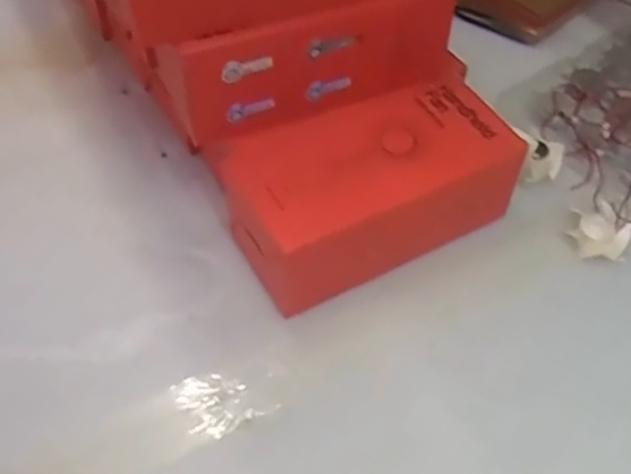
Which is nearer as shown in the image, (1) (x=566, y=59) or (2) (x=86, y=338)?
(2) (x=86, y=338)

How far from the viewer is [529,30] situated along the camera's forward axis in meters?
0.645

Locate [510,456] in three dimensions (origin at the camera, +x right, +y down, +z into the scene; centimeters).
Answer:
(11.8, 13.2, 43.9)

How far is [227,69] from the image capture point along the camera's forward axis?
435 millimetres

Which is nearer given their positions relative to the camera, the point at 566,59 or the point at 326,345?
the point at 326,345

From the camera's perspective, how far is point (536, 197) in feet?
1.774

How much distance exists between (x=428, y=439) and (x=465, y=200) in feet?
0.510

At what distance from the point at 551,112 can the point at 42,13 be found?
18.19 inches

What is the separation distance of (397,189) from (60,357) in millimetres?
235

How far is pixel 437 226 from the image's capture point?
491mm

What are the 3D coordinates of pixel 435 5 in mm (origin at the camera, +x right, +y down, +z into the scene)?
(76, -147, 463)

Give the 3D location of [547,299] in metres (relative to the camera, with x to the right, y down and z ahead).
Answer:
(0.158, 0.043, 0.493)

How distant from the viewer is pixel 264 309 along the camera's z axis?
1.571ft

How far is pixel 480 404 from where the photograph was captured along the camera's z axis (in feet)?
1.498

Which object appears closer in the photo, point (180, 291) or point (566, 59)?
point (180, 291)

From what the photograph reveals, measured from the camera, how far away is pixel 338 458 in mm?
430

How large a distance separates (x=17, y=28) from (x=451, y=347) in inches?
18.76

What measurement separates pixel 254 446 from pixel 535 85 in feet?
1.253

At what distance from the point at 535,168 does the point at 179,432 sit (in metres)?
0.317

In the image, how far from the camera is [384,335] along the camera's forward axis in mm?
472

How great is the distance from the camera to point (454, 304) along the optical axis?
48.9 cm
